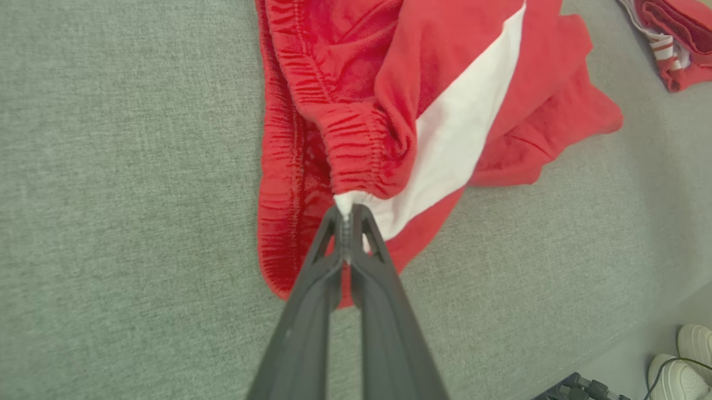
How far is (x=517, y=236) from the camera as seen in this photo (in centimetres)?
19.3

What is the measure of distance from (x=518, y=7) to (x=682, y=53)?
0.29 metres

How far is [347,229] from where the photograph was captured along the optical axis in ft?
0.30

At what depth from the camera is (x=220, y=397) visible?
12.2 cm

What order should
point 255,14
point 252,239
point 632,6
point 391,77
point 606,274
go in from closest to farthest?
1. point 391,77
2. point 252,239
3. point 255,14
4. point 606,274
5. point 632,6

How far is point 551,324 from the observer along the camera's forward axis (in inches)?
7.49

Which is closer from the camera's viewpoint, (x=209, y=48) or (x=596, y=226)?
(x=209, y=48)

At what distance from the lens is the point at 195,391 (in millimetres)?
119

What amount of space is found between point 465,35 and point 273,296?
0.444ft

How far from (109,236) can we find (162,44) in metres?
0.09

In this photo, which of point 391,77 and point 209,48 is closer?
point 391,77

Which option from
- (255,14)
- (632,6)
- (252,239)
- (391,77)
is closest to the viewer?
(391,77)

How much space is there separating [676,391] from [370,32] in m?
0.89

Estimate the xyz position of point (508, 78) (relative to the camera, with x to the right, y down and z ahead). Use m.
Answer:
(0.065, -0.052, 0.137)

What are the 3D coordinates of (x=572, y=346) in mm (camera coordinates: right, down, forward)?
(134, 91, 194)

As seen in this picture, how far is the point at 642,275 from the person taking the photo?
230 millimetres

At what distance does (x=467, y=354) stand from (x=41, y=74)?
240mm

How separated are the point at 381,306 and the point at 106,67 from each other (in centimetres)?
15.7

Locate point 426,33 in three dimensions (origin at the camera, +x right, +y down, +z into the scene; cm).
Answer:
(2.7, -6.5, 12.4)

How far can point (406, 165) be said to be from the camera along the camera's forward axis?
11.0 cm

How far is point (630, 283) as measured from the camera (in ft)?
0.73

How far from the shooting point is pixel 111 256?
117 mm
